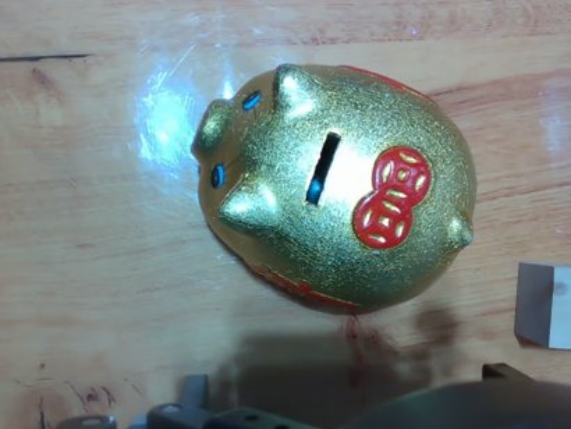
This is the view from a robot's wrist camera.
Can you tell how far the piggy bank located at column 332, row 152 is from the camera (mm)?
306
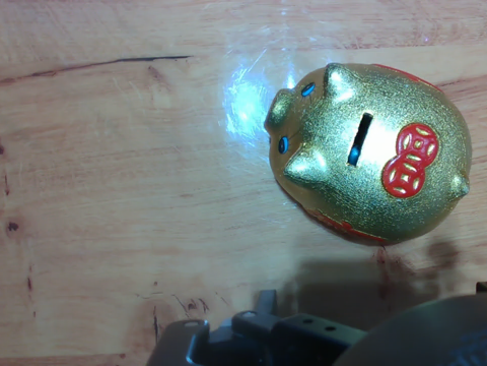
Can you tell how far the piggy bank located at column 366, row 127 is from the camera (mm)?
306
